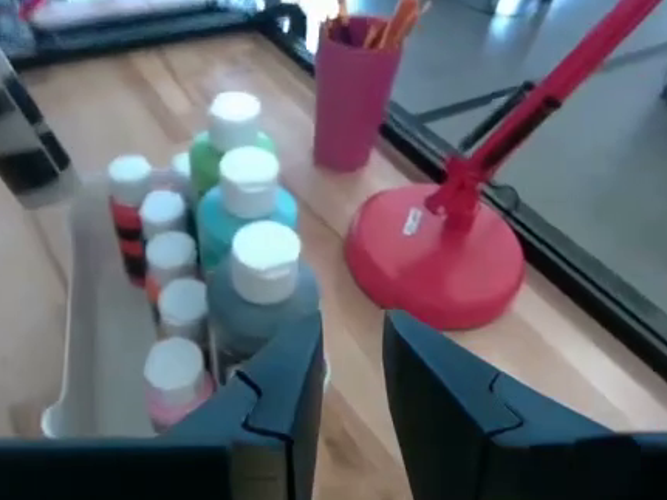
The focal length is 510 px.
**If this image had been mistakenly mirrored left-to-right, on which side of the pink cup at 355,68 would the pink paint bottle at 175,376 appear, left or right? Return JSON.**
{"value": "right"}

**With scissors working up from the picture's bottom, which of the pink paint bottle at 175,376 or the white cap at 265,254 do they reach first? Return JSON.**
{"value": "the pink paint bottle"}

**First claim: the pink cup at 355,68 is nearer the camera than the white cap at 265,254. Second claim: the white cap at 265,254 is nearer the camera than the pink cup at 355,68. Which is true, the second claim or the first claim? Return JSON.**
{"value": "the second claim"}

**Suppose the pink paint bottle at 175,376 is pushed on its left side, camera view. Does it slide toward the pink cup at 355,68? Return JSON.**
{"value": "yes"}

